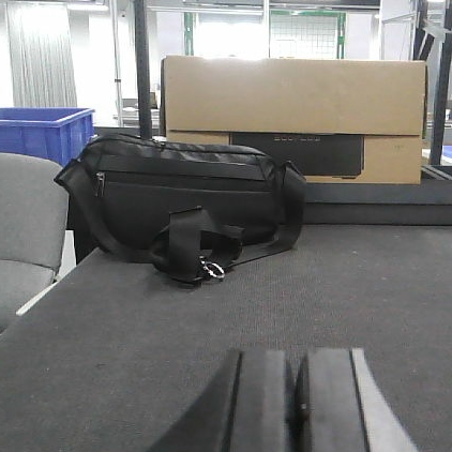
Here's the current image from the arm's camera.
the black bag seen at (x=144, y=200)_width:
32.5 centimeters
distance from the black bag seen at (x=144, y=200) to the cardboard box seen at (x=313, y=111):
33.0 centimeters
